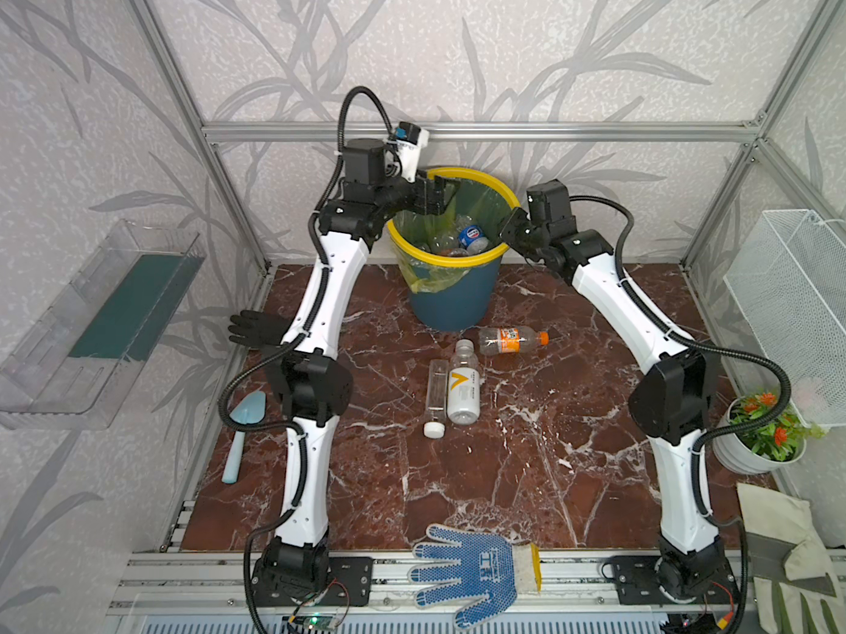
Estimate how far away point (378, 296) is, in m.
1.174
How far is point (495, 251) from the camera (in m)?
0.853
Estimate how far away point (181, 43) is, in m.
0.843
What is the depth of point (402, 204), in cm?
76.3
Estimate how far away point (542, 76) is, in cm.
91.3
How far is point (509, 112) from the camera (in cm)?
96.8
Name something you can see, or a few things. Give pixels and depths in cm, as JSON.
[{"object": "black green work glove", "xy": [255, 329], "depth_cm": 108.2}]
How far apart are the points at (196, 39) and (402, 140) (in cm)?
47.1
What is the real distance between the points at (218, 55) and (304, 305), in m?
0.604
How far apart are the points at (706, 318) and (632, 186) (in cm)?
40.1
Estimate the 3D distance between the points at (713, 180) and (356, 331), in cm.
94.7
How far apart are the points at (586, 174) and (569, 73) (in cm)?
25.2
